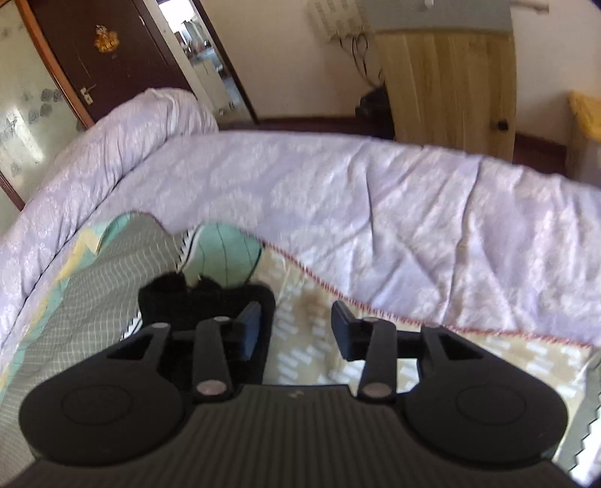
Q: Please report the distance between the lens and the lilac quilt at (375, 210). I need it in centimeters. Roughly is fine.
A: 20
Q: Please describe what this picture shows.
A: The picture shows a bed with a pale lilac cover and a patterned sheet, viewed from above a black gripper, with a dark door and wooden furniture in the background.
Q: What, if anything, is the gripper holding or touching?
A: Possibly the black fabric; contact is unclear.
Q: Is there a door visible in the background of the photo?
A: Yes, a dark door is visible at the upper left.
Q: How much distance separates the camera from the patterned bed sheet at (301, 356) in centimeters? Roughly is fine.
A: 14
